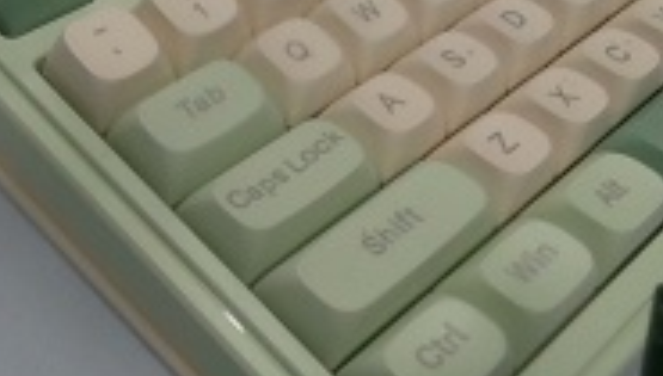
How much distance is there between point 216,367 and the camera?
0.122 meters

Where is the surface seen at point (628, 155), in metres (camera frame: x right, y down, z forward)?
(0.054, -0.005, 0.153)

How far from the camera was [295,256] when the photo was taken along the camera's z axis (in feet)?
0.403

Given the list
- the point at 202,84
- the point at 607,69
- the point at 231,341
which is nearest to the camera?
the point at 231,341

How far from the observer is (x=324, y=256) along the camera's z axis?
0.122 metres

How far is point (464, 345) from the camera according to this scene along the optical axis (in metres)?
0.119

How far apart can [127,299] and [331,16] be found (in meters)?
0.067

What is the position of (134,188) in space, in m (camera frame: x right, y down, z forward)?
(-0.033, 0.000, 0.127)

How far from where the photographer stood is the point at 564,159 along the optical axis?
14.9cm

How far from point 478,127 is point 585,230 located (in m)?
0.026

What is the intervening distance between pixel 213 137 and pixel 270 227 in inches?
0.78

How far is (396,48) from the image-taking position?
0.158 metres

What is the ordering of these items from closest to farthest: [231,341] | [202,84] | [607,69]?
[231,341] < [202,84] < [607,69]

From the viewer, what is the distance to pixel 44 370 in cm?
13.0

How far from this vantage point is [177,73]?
5.68 inches

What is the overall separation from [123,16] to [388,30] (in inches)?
2.00

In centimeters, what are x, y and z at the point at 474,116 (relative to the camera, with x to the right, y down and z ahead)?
(2.6, -1.3, 15.4)

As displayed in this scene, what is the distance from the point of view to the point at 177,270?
0.398 feet

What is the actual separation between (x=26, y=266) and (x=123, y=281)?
2.5cm

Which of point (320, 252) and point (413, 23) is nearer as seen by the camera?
point (320, 252)

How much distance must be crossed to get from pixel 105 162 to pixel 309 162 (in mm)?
34

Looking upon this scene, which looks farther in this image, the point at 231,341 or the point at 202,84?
the point at 202,84

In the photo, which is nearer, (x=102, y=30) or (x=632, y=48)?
(x=102, y=30)
